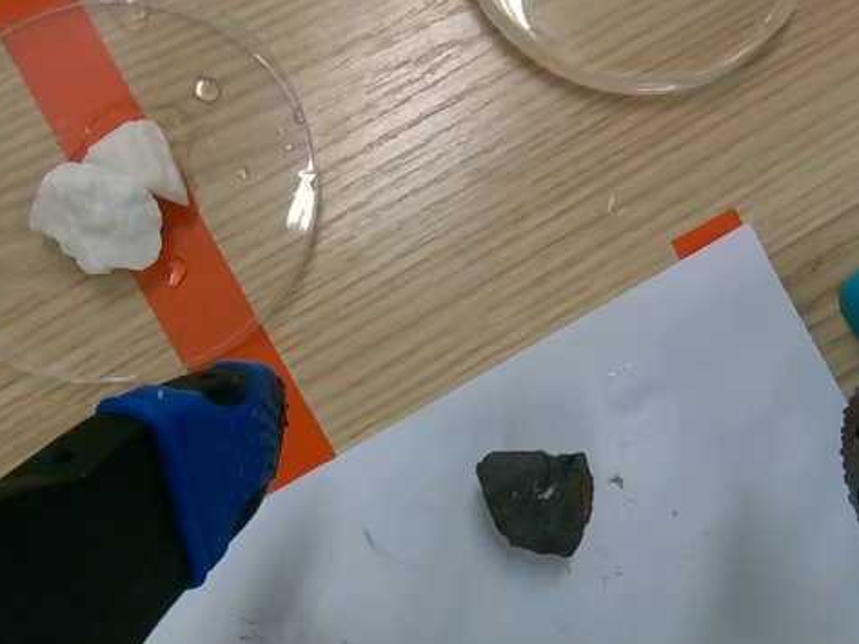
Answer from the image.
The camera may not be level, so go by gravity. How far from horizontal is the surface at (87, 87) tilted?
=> 0 degrees
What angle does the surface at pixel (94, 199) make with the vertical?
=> 78 degrees
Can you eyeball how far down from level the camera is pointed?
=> 81 degrees
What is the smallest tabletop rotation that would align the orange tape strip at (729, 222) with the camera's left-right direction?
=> 27 degrees
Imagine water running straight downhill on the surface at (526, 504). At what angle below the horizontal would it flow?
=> 16 degrees
